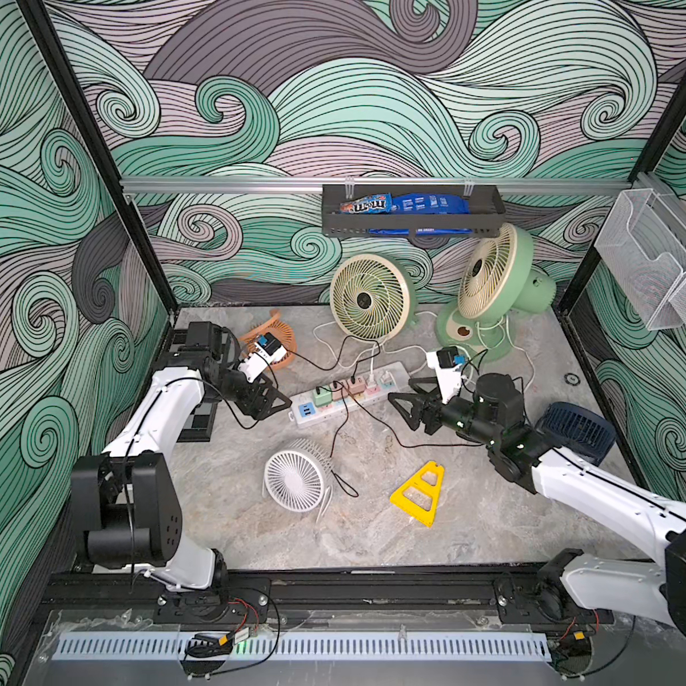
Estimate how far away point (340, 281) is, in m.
1.10
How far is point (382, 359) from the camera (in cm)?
110.7
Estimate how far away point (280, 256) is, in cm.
115.3
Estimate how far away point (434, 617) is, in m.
0.73
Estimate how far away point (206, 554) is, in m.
0.65
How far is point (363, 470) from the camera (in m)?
0.91
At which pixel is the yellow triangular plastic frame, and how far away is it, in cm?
(417, 497), 87.0 cm
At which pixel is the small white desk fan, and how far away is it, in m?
(295, 476), 0.799 m
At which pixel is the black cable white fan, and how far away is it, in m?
(298, 478), 0.797 m
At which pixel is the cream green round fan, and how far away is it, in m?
(373, 297), 1.052 m
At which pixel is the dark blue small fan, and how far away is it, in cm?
(587, 433), 83.0 cm
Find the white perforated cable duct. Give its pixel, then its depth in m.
(126, 646), 0.709 m
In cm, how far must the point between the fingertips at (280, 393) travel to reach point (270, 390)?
9.1
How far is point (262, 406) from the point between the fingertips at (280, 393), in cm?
9.8
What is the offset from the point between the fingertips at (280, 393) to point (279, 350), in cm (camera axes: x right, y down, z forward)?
1.0, -9.2, -7.6
